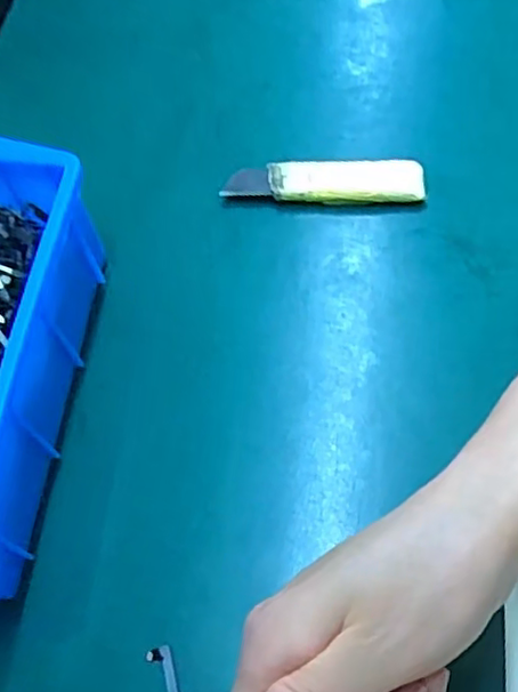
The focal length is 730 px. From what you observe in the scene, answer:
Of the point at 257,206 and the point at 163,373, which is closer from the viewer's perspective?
the point at 163,373

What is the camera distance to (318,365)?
0.361 metres

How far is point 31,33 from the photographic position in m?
0.495

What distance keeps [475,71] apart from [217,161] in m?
0.163

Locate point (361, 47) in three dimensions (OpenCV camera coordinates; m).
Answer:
(0.065, -0.177, 0.469)

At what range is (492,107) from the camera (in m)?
0.432

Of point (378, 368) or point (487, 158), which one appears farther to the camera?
point (487, 158)

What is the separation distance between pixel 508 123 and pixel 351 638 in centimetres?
33.3

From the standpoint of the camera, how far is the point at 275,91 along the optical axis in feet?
1.494

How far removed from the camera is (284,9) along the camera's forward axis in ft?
1.612

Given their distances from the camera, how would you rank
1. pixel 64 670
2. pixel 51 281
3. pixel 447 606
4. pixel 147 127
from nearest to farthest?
pixel 447 606 < pixel 64 670 < pixel 51 281 < pixel 147 127

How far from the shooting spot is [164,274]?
399 millimetres

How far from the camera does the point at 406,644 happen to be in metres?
0.191

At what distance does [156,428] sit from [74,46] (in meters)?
0.261

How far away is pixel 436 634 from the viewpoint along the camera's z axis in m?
0.192

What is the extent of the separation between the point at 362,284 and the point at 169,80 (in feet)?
0.598

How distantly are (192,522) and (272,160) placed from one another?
20.9 centimetres

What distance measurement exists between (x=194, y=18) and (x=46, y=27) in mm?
88

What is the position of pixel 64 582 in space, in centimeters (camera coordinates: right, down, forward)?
(-8.3, 10.3, 31.9)

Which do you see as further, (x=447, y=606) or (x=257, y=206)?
(x=257, y=206)

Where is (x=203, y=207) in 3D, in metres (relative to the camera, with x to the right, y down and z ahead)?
(-0.027, -0.072, 0.421)

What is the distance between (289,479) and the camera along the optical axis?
1.089 ft

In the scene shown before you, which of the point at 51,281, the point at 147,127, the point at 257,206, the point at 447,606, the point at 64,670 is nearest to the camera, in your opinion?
the point at 447,606
